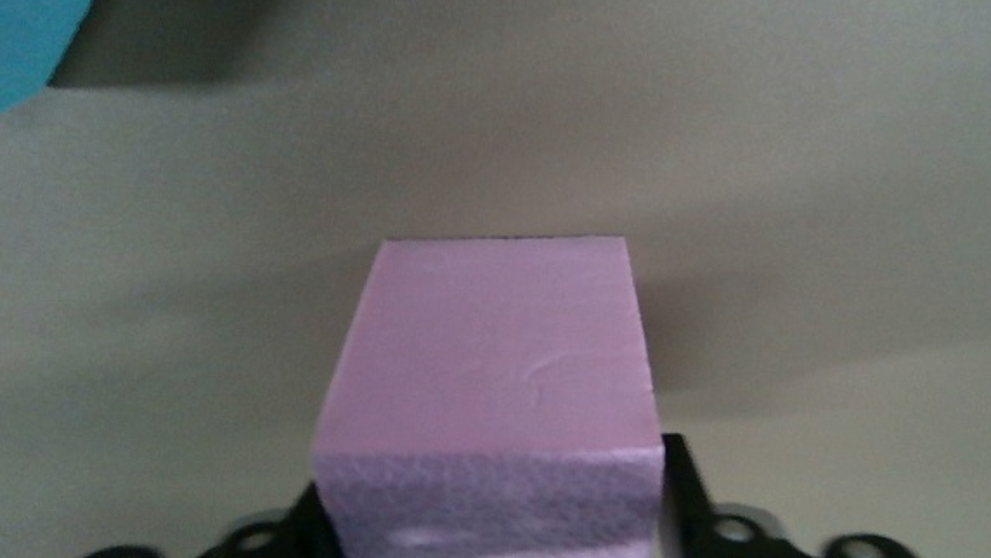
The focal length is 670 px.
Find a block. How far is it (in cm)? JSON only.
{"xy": [487, 449], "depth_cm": 11.2}
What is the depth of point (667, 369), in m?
0.186
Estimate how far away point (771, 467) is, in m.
0.208
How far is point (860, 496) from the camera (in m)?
0.216
